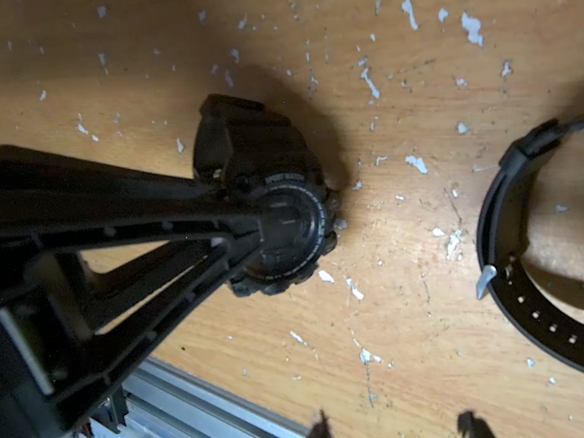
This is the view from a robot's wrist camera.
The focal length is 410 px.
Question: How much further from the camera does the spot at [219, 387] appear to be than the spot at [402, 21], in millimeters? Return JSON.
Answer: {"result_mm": 154}

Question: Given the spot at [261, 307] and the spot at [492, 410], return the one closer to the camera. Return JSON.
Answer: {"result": "spot at [492, 410]"}

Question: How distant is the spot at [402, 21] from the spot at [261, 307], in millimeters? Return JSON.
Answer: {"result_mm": 162}

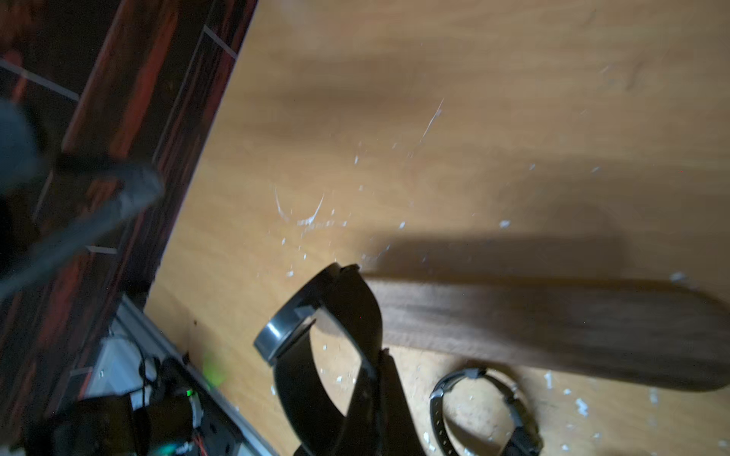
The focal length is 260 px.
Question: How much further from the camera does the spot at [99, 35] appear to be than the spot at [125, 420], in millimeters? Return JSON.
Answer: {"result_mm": 130}

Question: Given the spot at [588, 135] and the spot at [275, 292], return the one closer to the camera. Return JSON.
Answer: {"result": "spot at [588, 135]"}

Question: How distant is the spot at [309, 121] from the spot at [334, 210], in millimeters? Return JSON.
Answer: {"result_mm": 150}

